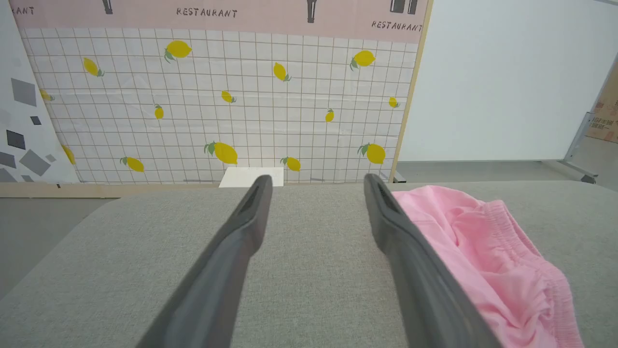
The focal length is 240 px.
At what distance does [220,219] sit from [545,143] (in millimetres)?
1487

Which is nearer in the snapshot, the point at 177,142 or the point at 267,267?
the point at 267,267

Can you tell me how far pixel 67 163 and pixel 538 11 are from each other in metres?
1.749

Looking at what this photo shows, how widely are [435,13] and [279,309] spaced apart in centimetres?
100.1

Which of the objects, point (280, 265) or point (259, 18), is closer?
point (280, 265)

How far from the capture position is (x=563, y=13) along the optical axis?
82.9 cm

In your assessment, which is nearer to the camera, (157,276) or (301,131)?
(157,276)

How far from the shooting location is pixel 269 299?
222 mm

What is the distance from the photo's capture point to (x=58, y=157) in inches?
30.11

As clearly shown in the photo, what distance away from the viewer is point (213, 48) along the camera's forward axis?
66.8 cm

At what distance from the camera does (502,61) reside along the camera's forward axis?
900 millimetres

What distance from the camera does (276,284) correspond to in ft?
0.771

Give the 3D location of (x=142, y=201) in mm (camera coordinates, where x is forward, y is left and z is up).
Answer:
(365, 251, -56)

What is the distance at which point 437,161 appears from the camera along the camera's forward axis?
3.610 ft

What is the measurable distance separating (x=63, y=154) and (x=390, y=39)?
110.2cm

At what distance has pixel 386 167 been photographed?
2.917ft

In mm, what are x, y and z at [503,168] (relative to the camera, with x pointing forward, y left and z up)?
(1111, -943, -19)
